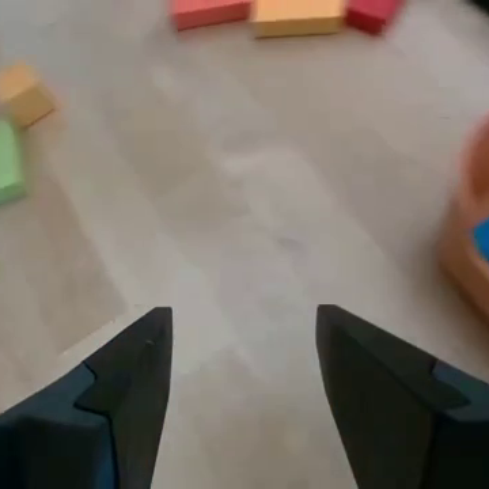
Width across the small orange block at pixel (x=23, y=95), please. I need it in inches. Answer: 1 in wide.
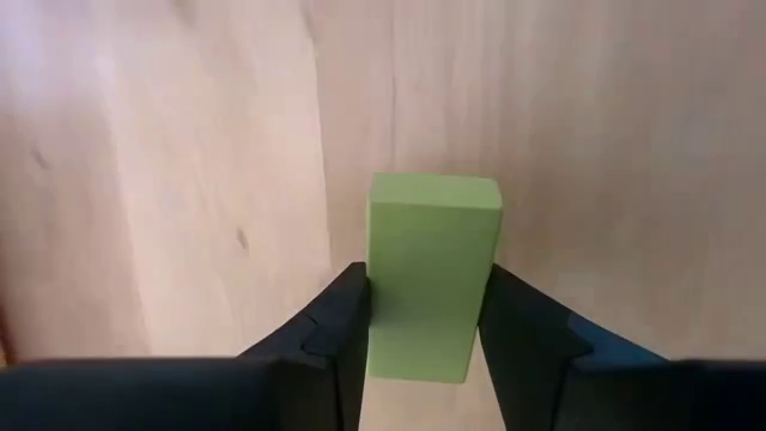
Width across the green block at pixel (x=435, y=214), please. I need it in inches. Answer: 1 in wide.
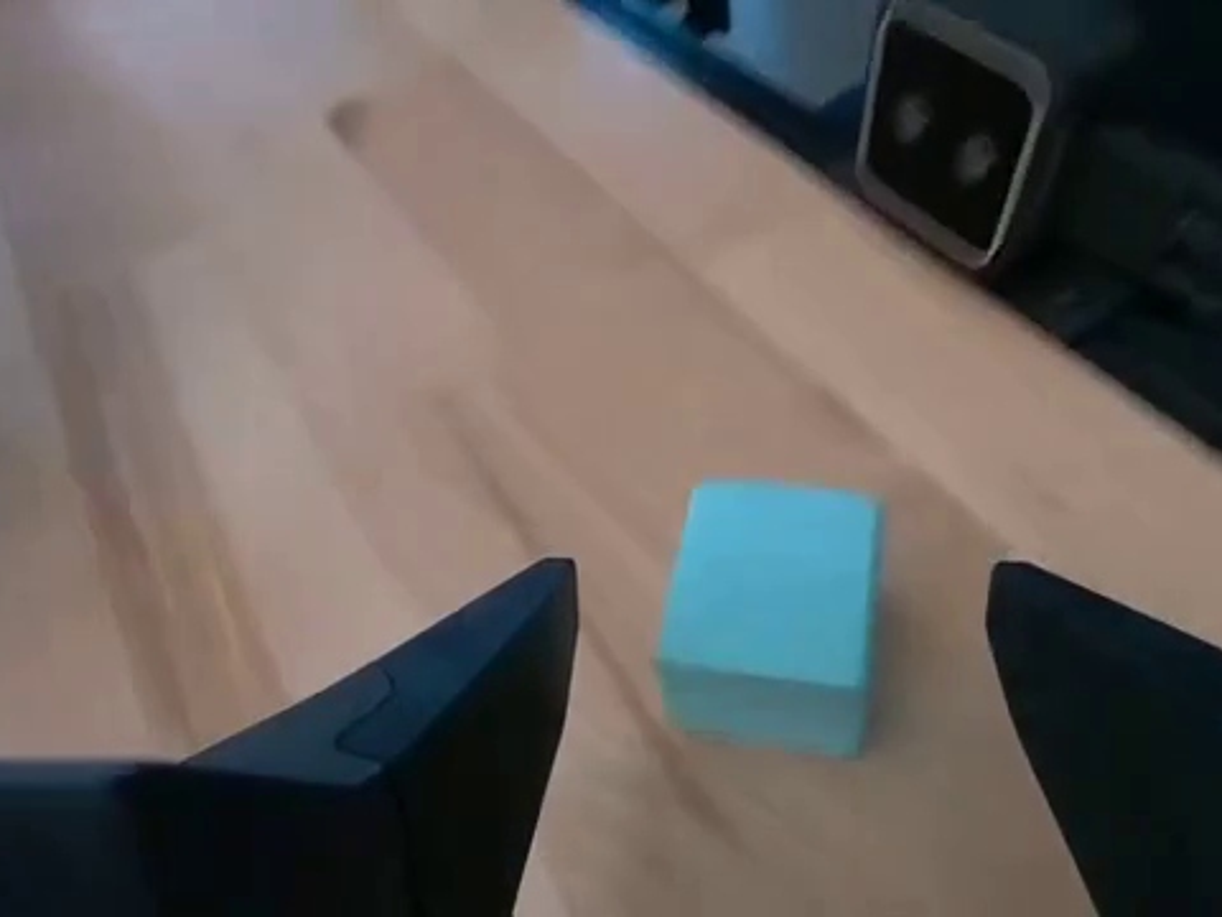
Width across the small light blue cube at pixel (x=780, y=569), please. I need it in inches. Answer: 1 in wide.
